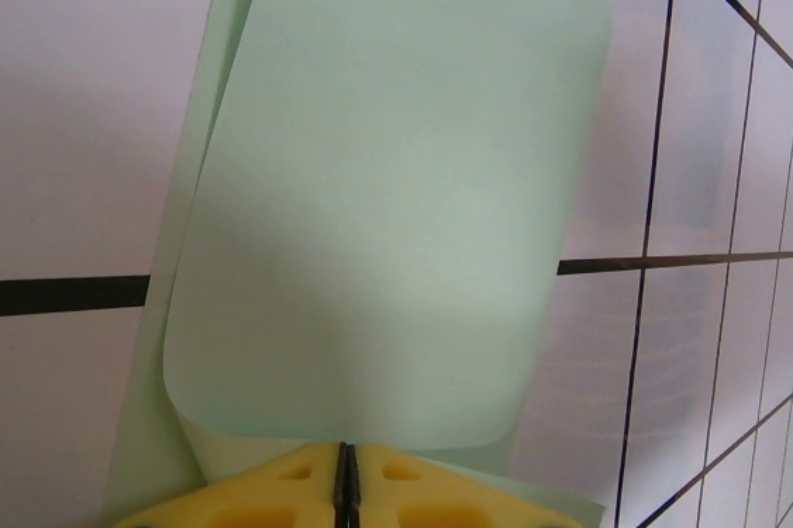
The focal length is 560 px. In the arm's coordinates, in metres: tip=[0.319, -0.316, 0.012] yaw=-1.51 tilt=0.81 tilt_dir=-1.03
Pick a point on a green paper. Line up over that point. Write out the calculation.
Green paper: at (385, 197)
Spot straight below the gripper: (332, 459)
Error right in the image: about 0.012 m
Error up in the image: about 0.044 m
Image right, in the arm's axes = (cos(yaw), sin(yaw)) = (cos(-1.51), sin(-1.51)) = (0.061, -0.998)
Image up, in the arm's axes = (-sin(yaw), cos(yaw)) = (0.998, 0.061)
Move = error right * image right + error up * image up = 0.012 * (0.061, -0.998) + 0.044 * (0.998, 0.061) = (0.045, -0.009) m
Goal = tip + move = (0.319, -0.316) + (0.045, -0.009) = (0.364, -0.325) m
Length of the move = sqrt(0.045^2 + (-0.009)^2) = 0.046 m
Already lined up (within 0.02 m)? 0.046 >= 0.02, so no
